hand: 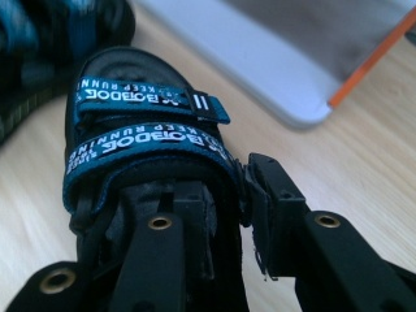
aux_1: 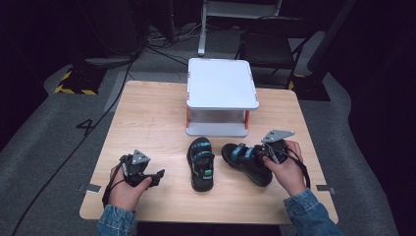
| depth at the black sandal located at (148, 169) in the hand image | 3.6 inches |
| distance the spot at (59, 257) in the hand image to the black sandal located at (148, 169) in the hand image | 4.6 inches |
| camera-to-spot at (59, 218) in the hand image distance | 6.9 inches |
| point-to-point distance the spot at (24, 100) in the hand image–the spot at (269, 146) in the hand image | 6.9 inches |
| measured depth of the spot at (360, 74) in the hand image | 8.2 inches |
